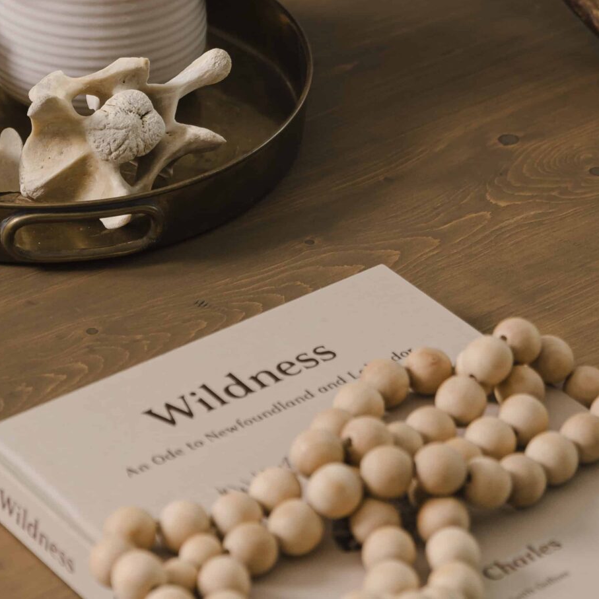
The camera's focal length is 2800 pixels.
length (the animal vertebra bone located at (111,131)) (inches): 4.4
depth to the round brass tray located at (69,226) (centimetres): 133.2
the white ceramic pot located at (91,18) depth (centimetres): 137.9
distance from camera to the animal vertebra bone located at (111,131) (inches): 52.7
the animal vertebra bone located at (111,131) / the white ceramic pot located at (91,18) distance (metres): 0.069
